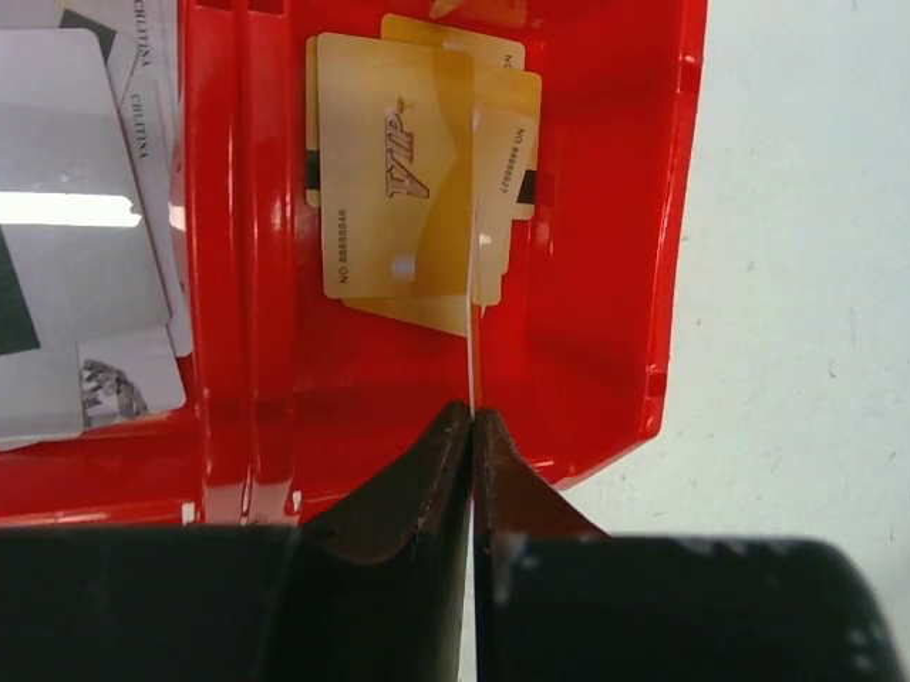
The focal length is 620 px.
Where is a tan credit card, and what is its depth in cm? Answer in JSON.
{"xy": [394, 85], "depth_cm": 20.4}
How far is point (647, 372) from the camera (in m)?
0.187
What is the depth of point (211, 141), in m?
0.126
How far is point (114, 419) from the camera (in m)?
0.195
